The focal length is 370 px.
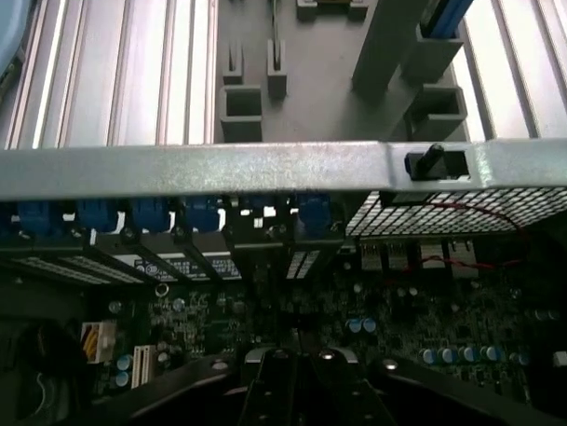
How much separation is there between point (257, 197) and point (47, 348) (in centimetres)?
13.0

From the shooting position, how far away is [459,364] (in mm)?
234

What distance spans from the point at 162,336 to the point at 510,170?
21.2cm

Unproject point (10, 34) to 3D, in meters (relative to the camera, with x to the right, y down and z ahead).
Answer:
(-0.227, -0.148, 0.298)

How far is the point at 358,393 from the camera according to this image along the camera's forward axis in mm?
87

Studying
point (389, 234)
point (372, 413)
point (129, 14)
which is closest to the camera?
point (372, 413)

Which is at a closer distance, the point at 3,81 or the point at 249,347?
the point at 249,347

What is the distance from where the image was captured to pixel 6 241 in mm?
141

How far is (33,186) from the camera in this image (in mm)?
105

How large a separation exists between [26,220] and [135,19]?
0.282 meters

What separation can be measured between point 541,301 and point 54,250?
11.46 inches

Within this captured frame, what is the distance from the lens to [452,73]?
1.087 feet

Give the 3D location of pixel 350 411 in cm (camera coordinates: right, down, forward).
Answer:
(1.4, 4.3, 7.8)

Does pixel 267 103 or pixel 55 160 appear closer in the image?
pixel 55 160

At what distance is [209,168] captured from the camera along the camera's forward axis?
0.109m

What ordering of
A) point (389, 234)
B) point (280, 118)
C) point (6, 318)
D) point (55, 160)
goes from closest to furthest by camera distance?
point (55, 160) < point (6, 318) < point (389, 234) < point (280, 118)

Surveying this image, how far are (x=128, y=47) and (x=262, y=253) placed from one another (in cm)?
27.3

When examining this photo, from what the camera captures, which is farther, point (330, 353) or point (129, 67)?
point (129, 67)

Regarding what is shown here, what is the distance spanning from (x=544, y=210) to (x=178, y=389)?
0.632 ft

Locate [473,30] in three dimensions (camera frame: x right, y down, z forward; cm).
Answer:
(18.3, -17.5, 35.2)

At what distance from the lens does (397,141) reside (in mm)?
304

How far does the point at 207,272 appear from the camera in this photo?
0.211 m

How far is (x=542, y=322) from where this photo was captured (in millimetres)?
245
